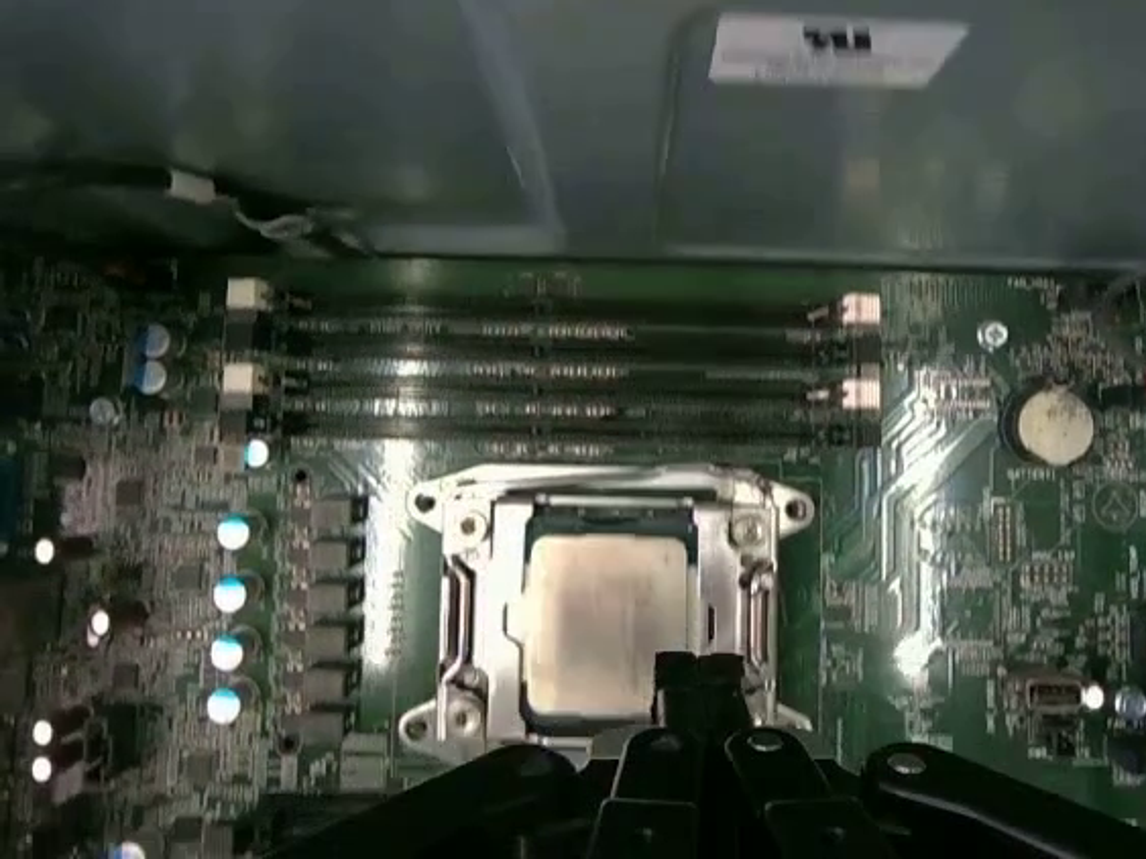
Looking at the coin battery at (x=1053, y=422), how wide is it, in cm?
About 2.3 centimetres.
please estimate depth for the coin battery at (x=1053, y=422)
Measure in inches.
About 8.1 inches.
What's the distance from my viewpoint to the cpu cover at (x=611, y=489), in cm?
About 20.2 centimetres.
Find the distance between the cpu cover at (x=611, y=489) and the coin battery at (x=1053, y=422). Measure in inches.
About 4.5 inches.
